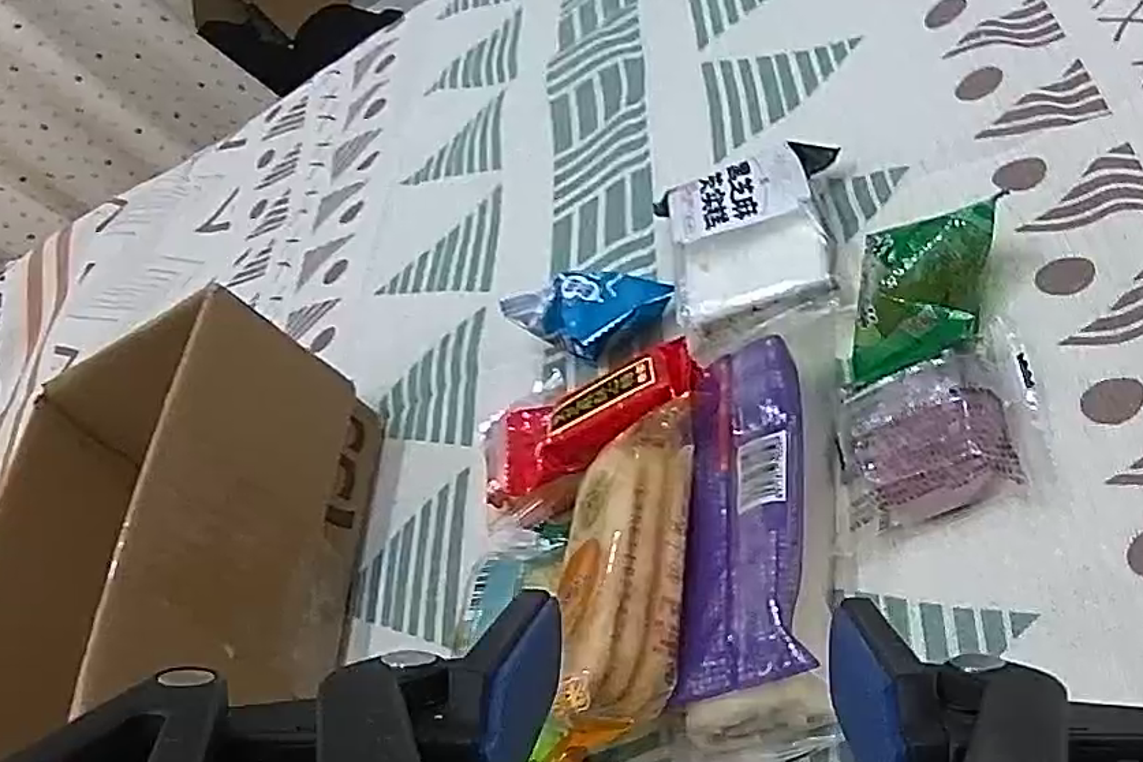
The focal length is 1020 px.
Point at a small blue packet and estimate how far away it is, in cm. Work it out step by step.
Pixel: (583, 312)
Edge pixels: (577, 356), (591, 271)
Apparent size = √((591 - 577)² + (356 - 271)²) = 86 px
True size ≈ 3.0 cm
Depth = focal length · true size / apparent size = 1020 · 3.0 / 86 = 35.6 cm
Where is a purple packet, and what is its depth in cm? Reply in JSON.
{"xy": [750, 434], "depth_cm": 27.6}
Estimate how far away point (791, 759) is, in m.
0.243
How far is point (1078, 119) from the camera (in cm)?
31.1
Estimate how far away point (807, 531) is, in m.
0.257
